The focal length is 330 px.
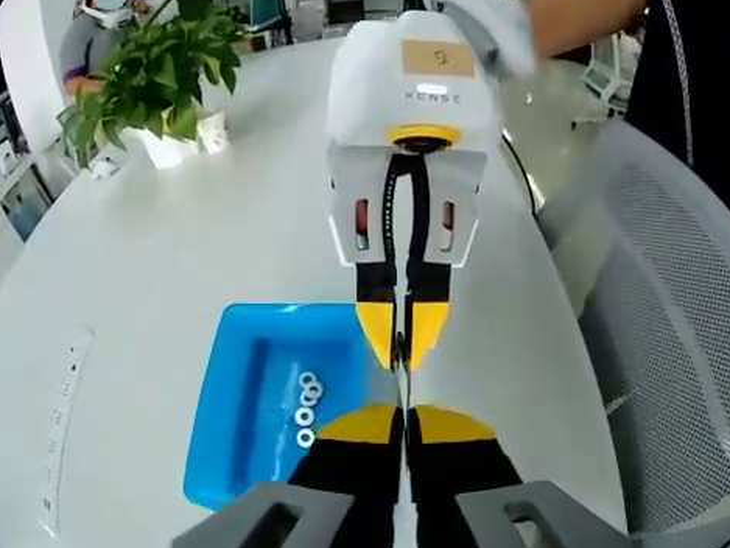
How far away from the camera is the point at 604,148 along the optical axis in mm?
265

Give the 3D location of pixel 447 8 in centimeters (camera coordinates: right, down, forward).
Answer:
(2.9, -10.2, 9.3)

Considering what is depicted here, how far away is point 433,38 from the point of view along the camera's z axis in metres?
0.091

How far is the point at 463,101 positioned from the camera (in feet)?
0.310

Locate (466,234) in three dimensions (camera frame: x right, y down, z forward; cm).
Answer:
(5.4, -2.1, 16.9)

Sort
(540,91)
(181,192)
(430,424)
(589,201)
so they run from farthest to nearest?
1. (540,91)
2. (181,192)
3. (589,201)
4. (430,424)

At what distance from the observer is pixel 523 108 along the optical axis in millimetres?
2190

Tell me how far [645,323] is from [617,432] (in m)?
0.106

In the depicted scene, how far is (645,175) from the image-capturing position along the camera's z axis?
225mm

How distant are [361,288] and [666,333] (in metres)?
0.265

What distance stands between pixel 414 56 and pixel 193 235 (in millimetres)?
410

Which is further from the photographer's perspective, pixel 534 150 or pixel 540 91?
pixel 540 91

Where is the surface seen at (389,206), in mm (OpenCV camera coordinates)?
(13, -35, 167)

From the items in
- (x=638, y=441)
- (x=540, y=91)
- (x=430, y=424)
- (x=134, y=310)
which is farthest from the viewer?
(x=540, y=91)

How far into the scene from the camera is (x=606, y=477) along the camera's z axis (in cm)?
17.0

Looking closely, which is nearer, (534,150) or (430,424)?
(430,424)

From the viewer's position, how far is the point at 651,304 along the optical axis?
21.7 centimetres

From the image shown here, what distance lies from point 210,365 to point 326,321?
100 mm

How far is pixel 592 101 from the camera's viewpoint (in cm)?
230.6

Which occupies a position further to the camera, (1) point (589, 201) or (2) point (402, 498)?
(1) point (589, 201)

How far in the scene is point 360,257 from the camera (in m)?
0.173

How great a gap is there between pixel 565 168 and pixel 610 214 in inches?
66.79

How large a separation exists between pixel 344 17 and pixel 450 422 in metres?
6.154
